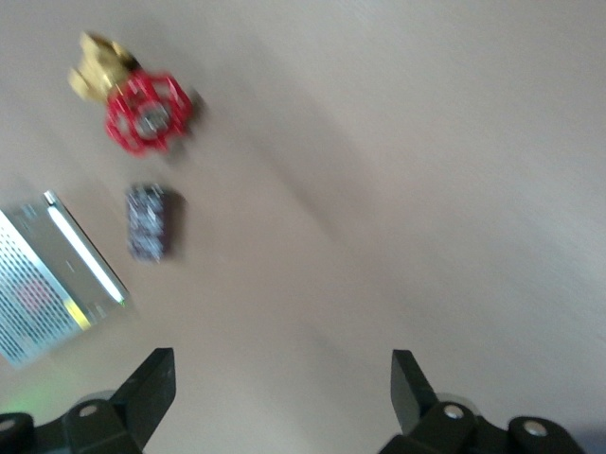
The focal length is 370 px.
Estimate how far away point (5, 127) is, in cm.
27.5
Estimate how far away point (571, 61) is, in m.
0.181
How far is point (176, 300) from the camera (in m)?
0.289
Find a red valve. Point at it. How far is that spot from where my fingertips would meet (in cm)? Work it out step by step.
Where the fingertips would meet: pixel (283, 369), depth ≈ 16.4 cm
Red valve: pixel (148, 108), depth ≈ 20.3 cm
Ahead = object depth - fingertip depth = 20.3 - 16.4 = 3.9 cm
Right of the fingertips ≈ -7.7 cm
Down from the fingertips ≈ -13.1 cm
Distance = √(ahead² + right² + down²) = √(3.9² + (-7.7)² + (-13.1)²) = 15.7 cm
